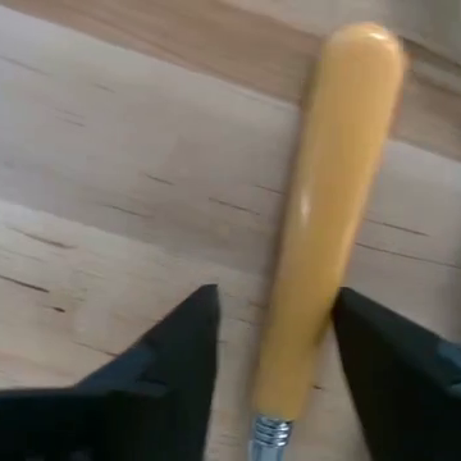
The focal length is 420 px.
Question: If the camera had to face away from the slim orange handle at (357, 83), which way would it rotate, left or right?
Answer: left

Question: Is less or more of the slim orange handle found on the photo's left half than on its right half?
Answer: less

